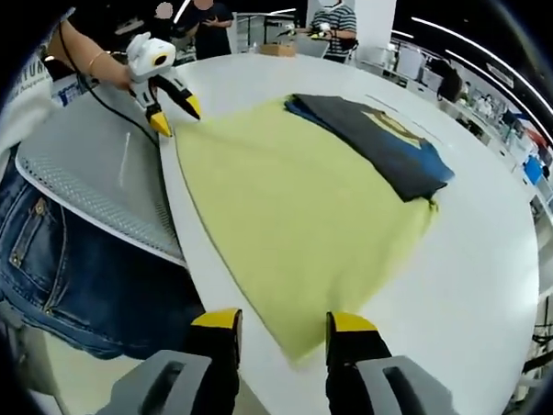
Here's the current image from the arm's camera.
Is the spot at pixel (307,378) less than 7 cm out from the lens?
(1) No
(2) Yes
1
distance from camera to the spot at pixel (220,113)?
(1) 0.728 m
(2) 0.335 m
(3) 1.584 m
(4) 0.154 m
2
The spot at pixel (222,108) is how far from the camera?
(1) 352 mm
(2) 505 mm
1
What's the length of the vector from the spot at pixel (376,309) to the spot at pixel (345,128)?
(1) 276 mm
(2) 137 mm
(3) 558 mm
1
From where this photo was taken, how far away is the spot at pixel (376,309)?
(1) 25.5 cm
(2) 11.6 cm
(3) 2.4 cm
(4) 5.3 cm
2
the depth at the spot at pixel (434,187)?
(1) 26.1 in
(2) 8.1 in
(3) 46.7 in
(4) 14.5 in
2
